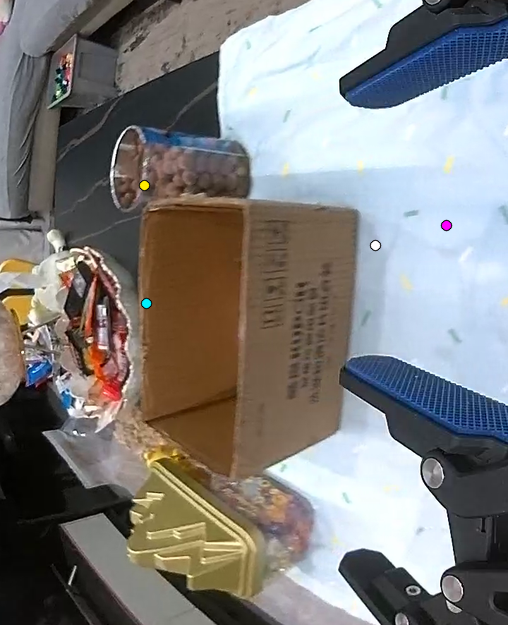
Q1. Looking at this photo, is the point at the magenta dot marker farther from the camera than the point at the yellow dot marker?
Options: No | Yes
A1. No

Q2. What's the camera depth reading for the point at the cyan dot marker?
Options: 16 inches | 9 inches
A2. 16 inches

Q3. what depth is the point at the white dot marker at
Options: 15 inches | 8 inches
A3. 15 inches

